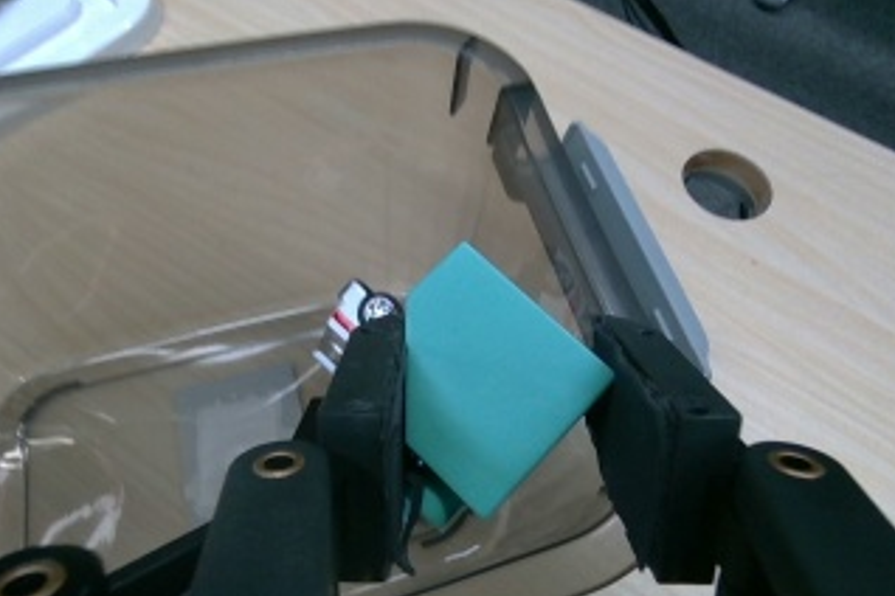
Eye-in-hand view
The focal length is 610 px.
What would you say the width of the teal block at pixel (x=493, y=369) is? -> About 29 millimeters.
